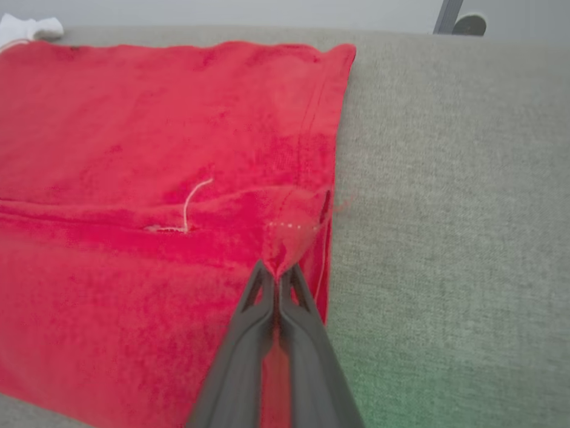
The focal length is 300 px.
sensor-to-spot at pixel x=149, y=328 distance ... 12.7 cm
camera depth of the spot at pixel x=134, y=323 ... 12.9 cm
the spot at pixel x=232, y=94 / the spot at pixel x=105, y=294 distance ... 13.8 cm
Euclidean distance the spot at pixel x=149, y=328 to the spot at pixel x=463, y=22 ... 50.7 cm
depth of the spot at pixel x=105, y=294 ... 13.4 cm
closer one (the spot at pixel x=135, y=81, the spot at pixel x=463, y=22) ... The spot at pixel x=135, y=81
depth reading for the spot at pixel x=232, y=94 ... 19.1 cm
